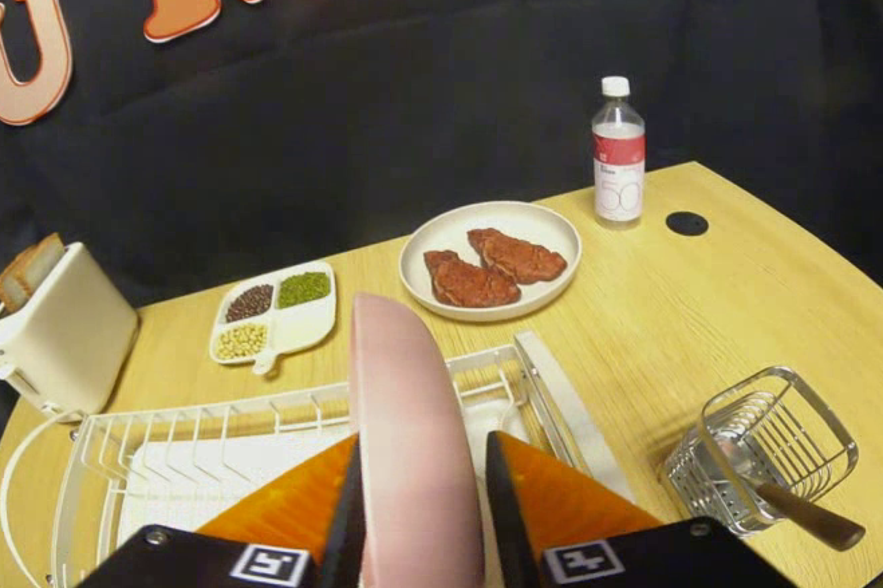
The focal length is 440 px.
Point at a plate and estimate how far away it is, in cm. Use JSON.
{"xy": [527, 220], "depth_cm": 48.7}
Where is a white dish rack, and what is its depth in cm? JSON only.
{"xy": [164, 465], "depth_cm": 29.5}
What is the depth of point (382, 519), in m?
0.097
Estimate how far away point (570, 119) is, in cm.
55.7
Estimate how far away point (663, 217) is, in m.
0.464
